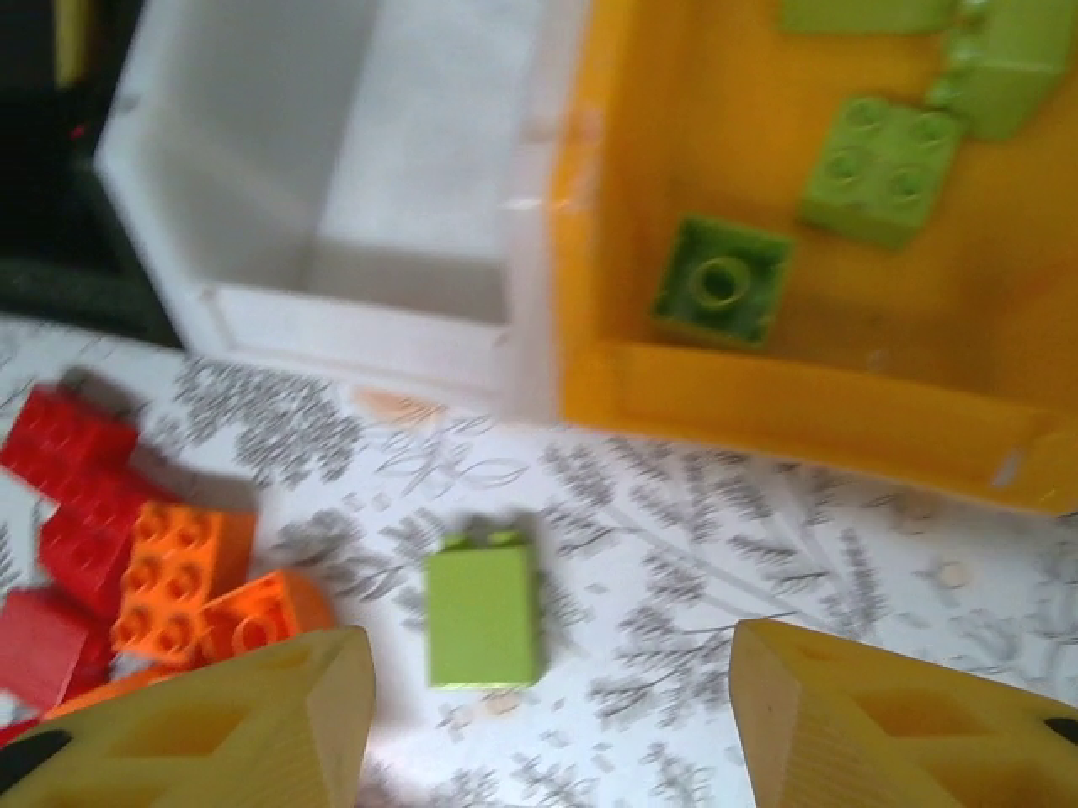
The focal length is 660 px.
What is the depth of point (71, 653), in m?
0.218
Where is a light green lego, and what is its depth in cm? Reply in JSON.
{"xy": [482, 610], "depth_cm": 18.7}
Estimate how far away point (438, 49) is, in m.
0.240
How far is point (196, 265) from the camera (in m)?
0.185
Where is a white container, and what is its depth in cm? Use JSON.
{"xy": [421, 167], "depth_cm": 23.2}
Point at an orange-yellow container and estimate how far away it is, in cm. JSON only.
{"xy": [809, 398], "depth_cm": 15.2}
